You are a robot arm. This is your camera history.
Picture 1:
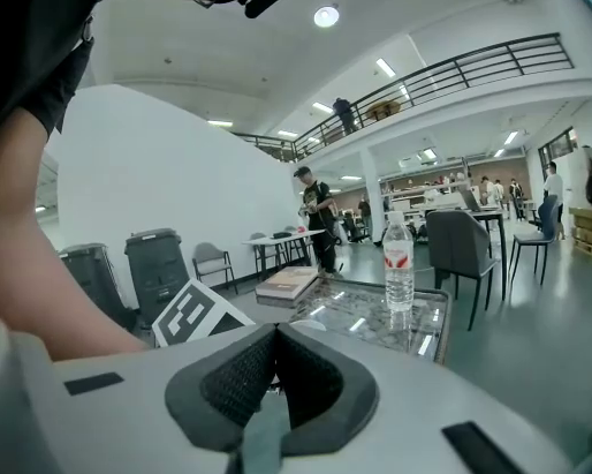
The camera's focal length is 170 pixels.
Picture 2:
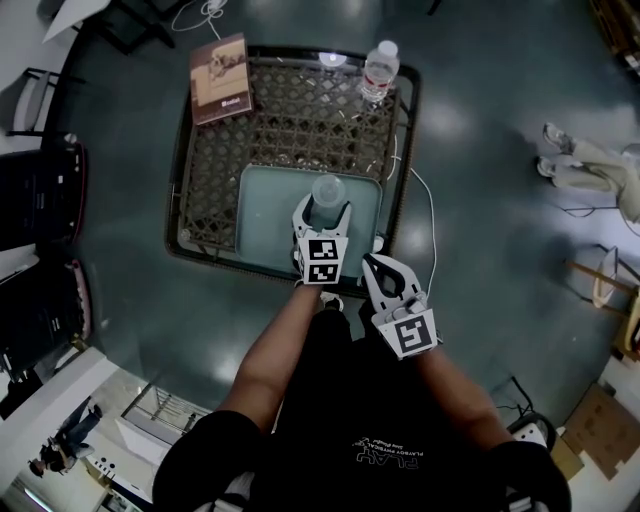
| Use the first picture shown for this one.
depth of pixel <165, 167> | 1.94 m |
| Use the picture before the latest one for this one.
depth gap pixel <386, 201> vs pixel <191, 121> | 1.59 m |
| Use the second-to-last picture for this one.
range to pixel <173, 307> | 0.13 m |
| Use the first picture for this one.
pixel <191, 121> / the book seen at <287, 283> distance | 2.99 m |
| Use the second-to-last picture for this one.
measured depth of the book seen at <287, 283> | 0.60 m |
